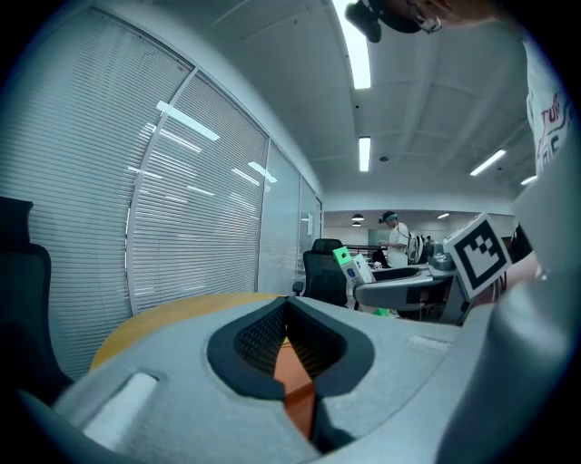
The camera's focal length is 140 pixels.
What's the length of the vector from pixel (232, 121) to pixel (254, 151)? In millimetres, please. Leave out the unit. 383
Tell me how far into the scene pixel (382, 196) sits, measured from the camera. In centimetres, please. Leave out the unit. 375
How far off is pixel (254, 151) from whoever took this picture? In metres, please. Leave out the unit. 1.33
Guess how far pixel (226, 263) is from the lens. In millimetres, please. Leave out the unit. 1048
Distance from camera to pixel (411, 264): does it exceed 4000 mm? No.
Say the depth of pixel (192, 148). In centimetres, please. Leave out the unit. 74
